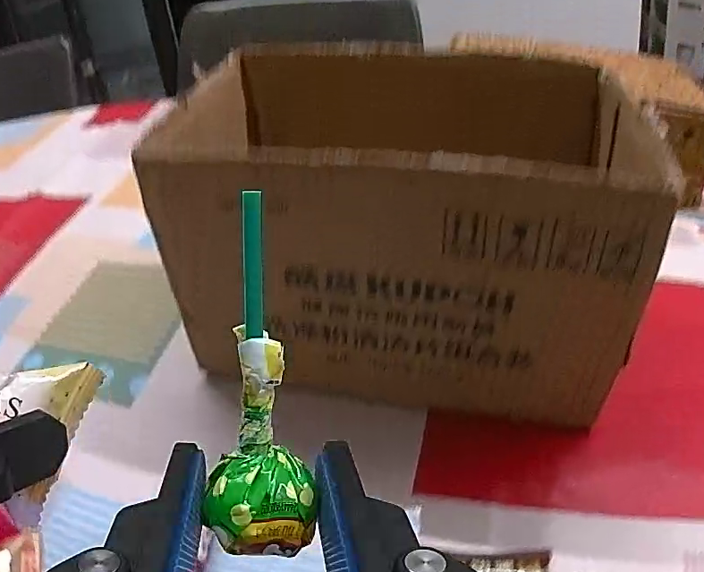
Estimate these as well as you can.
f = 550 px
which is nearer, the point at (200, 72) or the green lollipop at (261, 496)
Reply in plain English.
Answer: The green lollipop at (261, 496).
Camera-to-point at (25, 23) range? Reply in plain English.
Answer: 61.1 inches.
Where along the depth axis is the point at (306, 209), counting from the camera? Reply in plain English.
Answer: The depth is 8.6 inches.
